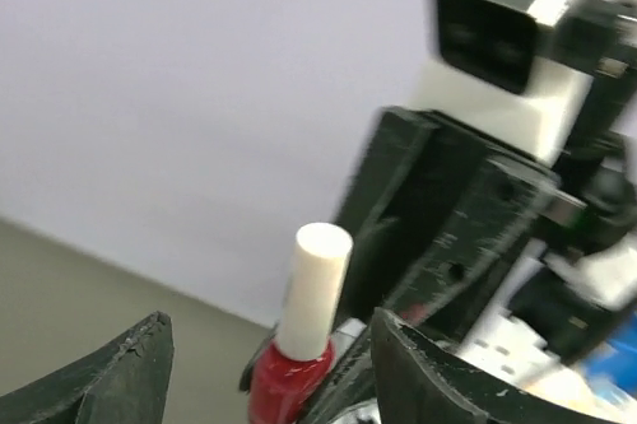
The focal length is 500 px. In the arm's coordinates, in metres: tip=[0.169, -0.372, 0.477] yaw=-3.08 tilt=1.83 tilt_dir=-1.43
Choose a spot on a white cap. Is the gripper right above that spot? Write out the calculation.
White cap: at (324, 245)
Spot straight below the gripper: (269, 321)
Error right in the picture ≈ 0.007 m
Error up in the picture ≈ 0.000 m
Picture right, in the arm's axes = (cos(yaw), sin(yaw)) = (cos(-3.08), sin(-3.08)) = (-0.998, -0.062)
Picture up, in the arm's axes = (-sin(yaw), cos(yaw)) = (0.062, -0.998)
Move = error right × picture right + error up × picture up = 0.007 × (-0.998, -0.062) + 0.000 × (0.062, -0.998) = (-0.007, 0.000) m
Target = tip + move = (0.169, -0.372) + (-0.007, 0.000) = (0.162, -0.372) m
Distance to move = √((-0.007)² + 0.000²) = 0.007 m
Lined up (within 0.02 m)? 0.007 < 0.02, so yes
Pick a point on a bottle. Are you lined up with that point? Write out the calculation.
Bottle: at (294, 362)
Spot straight below the gripper: (269, 321)
Error right in the picture ≈ 0.013 m
Error up in the picture ≈ 0.001 m
Picture right, in the arm's axes = (cos(yaw), sin(yaw)) = (cos(-3.08), sin(-3.08)) = (-0.998, -0.062)
Picture up, in the arm's axes = (-sin(yaw), cos(yaw)) = (0.062, -0.998)
Move = error right × picture right + error up × picture up = 0.013 × (-0.998, -0.062) + 0.001 × (0.062, -0.998) = (-0.013, -0.002) m
Target = tip + move = (0.169, -0.372) + (-0.013, -0.002) = (0.156, -0.374) m
Distance to move = √((-0.013)² + (-0.002)²) = 0.013 m
Lined up (within 0.02 m)? 0.013 < 0.02, so yes
